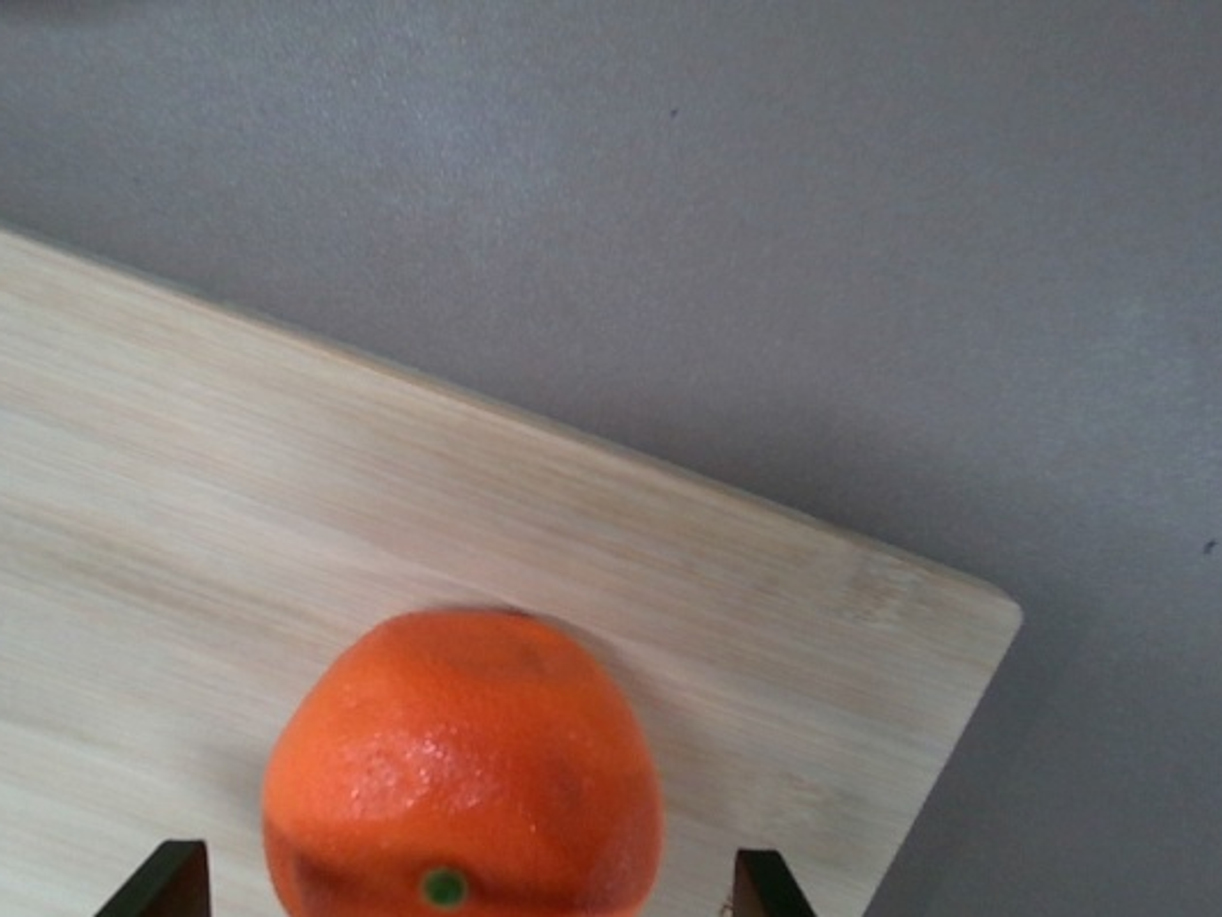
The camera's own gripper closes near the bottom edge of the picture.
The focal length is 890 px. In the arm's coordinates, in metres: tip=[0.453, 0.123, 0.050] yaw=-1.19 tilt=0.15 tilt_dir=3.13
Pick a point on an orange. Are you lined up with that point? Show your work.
Orange: at (462, 810)
Going straight down, the gripper lands at: (472, 898)
Gap right in the image ≈ 0.001 m
Gap up in the image ≈ 0.024 m
Image right, in the arm's axes = (cos(yaw), sin(yaw)) = (cos(-1.19), sin(-1.19)) = (0.372, -0.928)
Image up, in the arm's axes = (-sin(yaw), cos(yaw)) = (0.928, 0.372)
Move = gap right * image right + gap up * image up = 0.001 * (0.372, -0.928) + 0.024 * (0.928, 0.372) = (0.023, 0.008) m
Goal = tip + move = (0.453, 0.123) + (0.023, 0.008) = (0.476, 0.131) m
Distance to move = sqrt(0.023^2 + 0.008^2) = 0.024 m
Lined up (within 0.02 m)? 0.024 >= 0.02, so no
